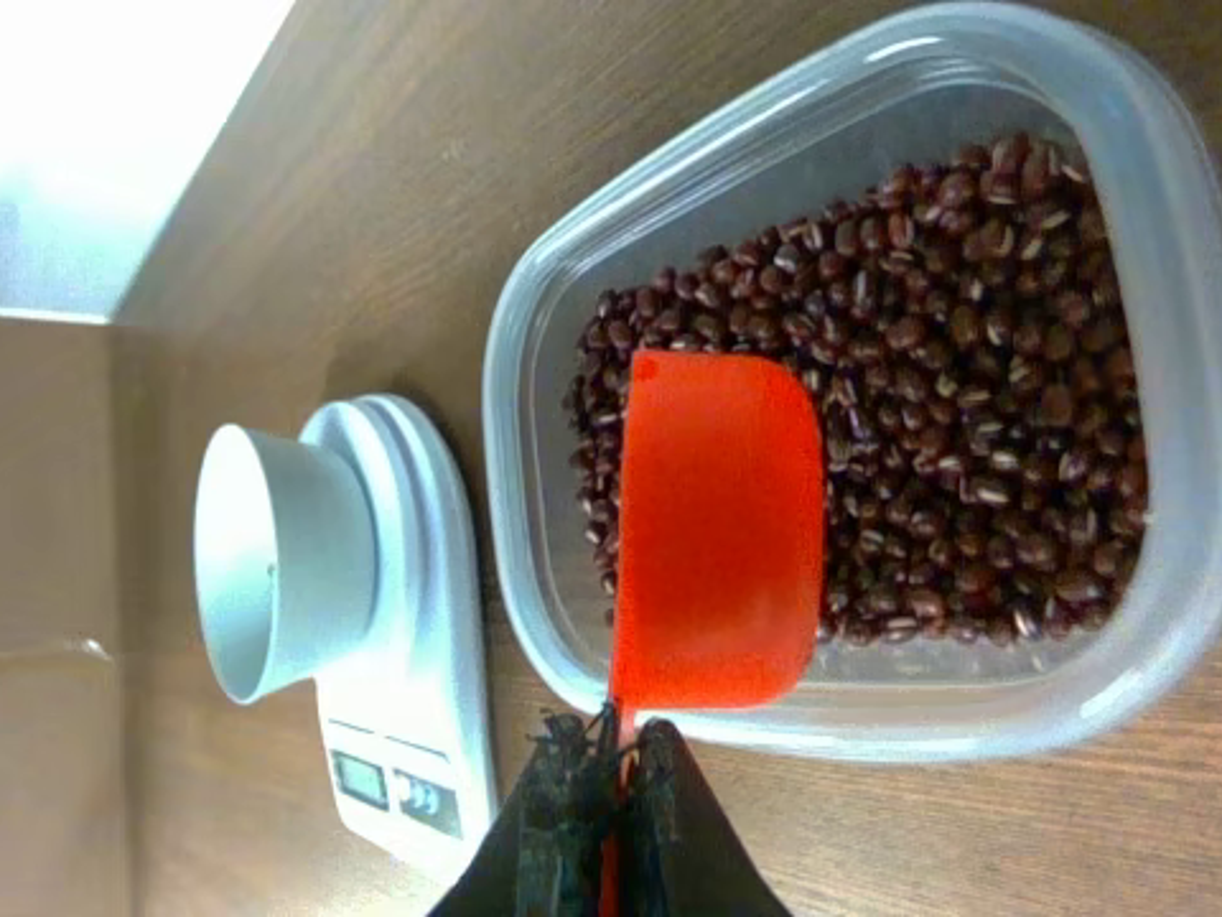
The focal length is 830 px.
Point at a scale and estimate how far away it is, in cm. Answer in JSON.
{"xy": [370, 627], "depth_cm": 35.7}
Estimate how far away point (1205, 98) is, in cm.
16.0
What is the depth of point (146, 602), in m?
0.903
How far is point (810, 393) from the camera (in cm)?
17.8
